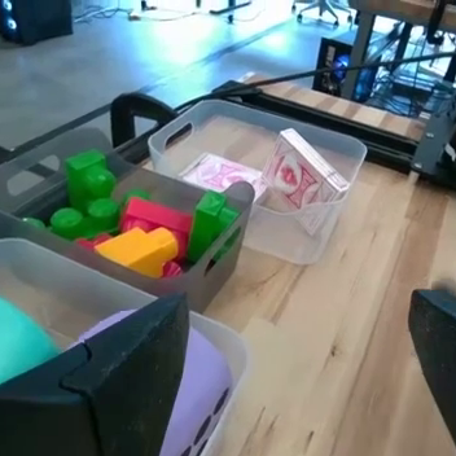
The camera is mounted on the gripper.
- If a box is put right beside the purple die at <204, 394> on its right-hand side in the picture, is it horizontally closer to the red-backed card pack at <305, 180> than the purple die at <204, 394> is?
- yes
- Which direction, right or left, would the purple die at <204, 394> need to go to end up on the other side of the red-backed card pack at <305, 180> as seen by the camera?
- right
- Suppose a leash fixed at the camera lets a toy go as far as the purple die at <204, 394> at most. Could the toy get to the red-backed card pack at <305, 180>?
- no
